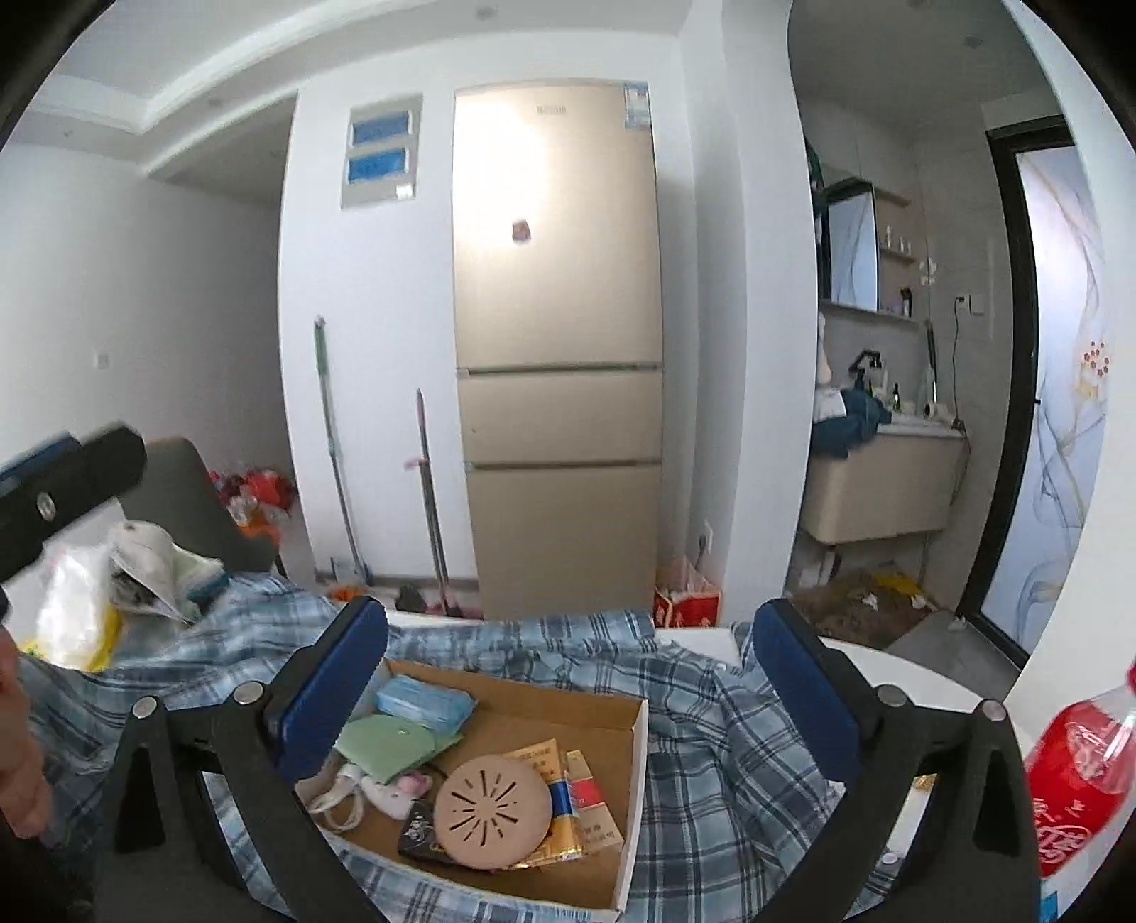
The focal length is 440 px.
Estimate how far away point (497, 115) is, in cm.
84.5
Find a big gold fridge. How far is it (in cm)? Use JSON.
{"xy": [558, 290], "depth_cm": 100.1}
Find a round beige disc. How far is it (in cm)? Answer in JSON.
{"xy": [495, 806], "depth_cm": 20.6}
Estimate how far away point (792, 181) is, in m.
0.945
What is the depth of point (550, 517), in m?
1.180
